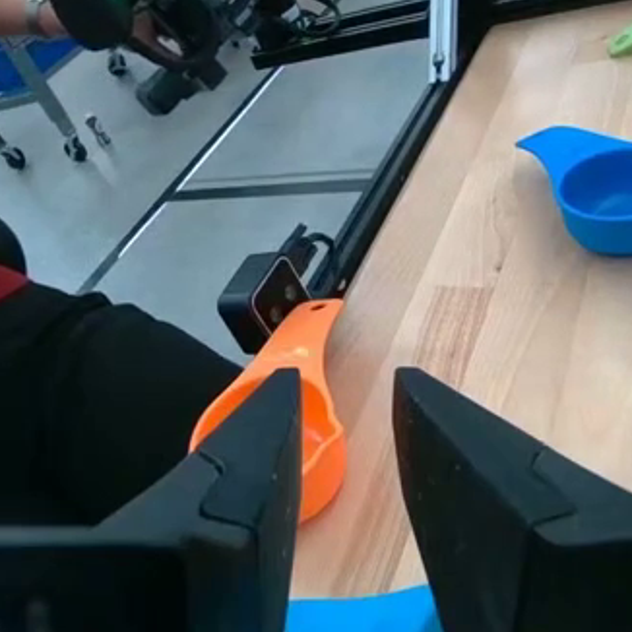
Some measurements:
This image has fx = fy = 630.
Relative to the light blue cup at pixel (621, 181), the orange measuring cup at pixel (293, 349) is on the left in the image.
Sliding the orange measuring cup at pixel (293, 349) over to the light blue cup at pixel (621, 181) would move it in the image in this vertical direction: up.
